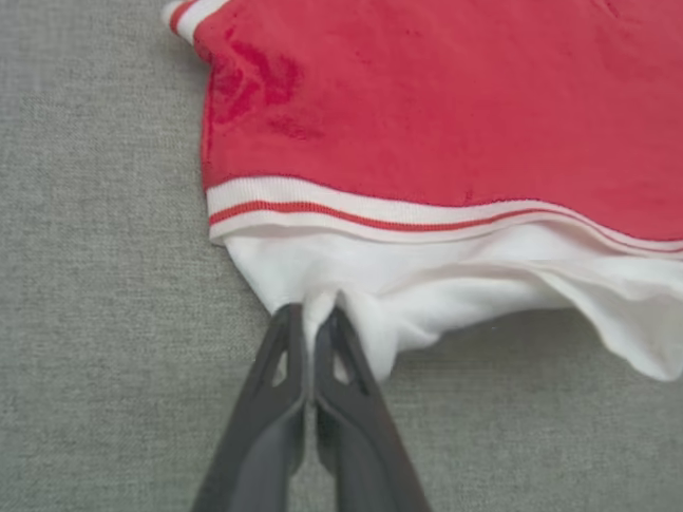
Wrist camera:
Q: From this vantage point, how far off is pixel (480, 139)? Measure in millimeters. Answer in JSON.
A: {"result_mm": 200}
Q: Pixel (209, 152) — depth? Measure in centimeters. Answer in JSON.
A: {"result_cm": 16.6}
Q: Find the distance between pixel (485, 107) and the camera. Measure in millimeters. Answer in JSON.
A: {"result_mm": 209}
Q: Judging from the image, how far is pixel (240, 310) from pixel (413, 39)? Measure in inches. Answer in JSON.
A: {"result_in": 5.2}
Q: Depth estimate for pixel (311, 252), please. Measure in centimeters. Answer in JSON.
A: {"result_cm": 15.5}
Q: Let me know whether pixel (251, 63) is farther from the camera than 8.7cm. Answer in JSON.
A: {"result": true}
